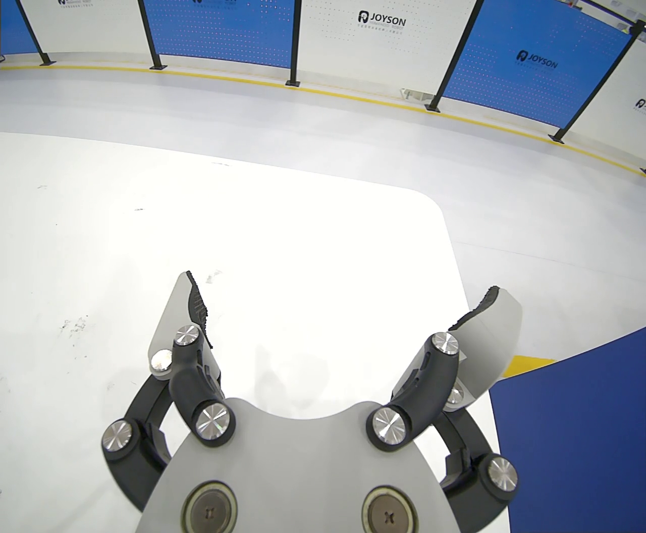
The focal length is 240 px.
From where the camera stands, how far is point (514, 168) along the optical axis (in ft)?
5.90

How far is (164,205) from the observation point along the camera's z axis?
0.34 metres

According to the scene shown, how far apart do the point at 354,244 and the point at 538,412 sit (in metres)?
0.75

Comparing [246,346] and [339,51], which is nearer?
[246,346]

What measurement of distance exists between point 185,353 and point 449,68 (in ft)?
9.68

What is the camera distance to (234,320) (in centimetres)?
25.3

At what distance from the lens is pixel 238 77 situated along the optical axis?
2216mm

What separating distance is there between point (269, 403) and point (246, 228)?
208 mm

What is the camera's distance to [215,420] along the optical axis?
0.199 feet

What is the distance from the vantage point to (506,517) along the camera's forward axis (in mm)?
177

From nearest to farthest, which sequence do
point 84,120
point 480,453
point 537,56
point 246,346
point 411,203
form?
point 480,453 → point 246,346 → point 411,203 → point 84,120 → point 537,56

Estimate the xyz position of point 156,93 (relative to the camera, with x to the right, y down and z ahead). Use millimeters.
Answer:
(-1202, -1416, 1896)

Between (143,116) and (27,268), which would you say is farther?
(143,116)

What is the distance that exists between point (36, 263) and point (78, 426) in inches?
8.03

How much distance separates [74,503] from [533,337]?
1474 mm

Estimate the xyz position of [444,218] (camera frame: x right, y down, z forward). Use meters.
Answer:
(0.809, -0.282, 1.374)

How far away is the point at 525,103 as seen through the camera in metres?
2.06

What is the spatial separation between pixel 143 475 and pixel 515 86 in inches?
127.93

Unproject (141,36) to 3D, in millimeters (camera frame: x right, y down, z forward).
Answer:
(-1481, -2118, 2040)

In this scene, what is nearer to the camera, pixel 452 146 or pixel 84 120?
pixel 84 120

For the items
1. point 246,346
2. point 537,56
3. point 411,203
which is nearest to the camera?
point 246,346

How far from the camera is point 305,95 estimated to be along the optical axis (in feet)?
6.99

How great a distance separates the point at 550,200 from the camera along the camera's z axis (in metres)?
1.62
